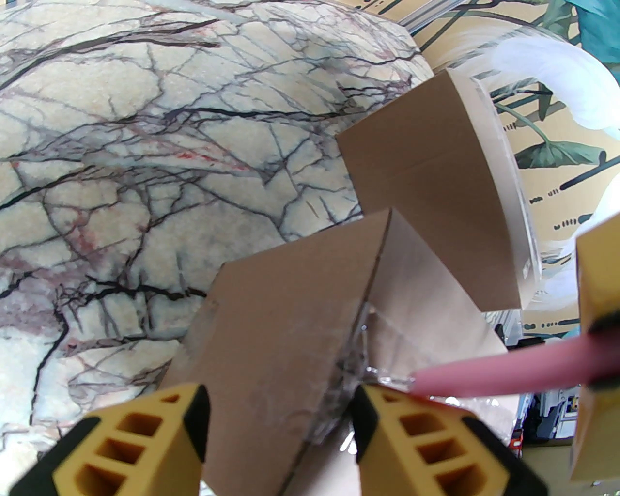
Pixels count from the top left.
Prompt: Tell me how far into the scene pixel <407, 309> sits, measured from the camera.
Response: About 111mm

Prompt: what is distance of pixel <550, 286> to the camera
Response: About 615mm

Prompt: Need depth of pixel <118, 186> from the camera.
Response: About 217mm

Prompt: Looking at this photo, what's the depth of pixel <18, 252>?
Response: About 164mm

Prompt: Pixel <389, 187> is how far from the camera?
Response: About 321mm

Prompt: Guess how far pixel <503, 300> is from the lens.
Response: About 231mm

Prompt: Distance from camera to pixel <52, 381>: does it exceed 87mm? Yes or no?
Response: Yes

